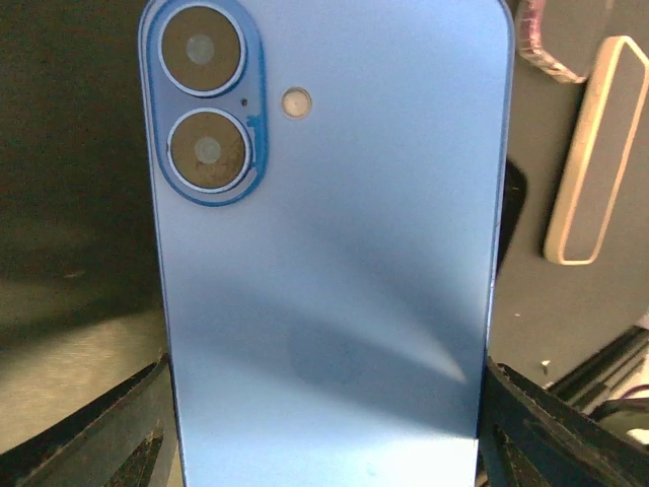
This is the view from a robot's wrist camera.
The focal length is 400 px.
Input: How much distance separates the camera from point x=320, y=302?
Output: ~8.2 centimeters
Input: I need to know which is nearer the camera, point x=570, y=278 or point x=120, y=89.
Output: point x=120, y=89
Input: What is the distance between the camera and point x=256, y=407?
Output: ~8.8 centimeters
Input: Give me the range from the camera to point x=2, y=180.
Output: ~8.9 centimeters
Input: Is the distance from the camera to point x=534, y=360 greater than the distance to point x=598, y=427? (yes/no)
Output: yes
Input: Say how far point x=320, y=302 is from point x=256, y=407.
Output: ~2.9 centimeters
Input: What is the distance between point x=2, y=180 and point x=120, y=89, measured point to point?
Output: ~3.4 centimeters
